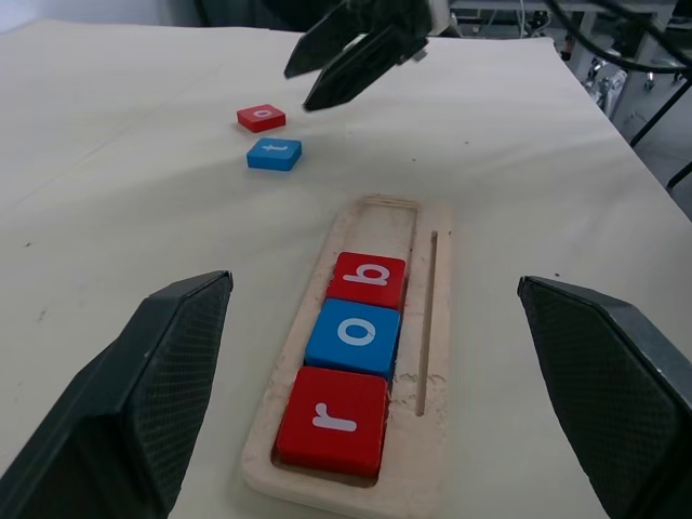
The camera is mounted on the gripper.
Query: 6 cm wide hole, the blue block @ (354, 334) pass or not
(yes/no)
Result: yes
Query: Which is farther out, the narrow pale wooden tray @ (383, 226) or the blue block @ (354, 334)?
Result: the narrow pale wooden tray
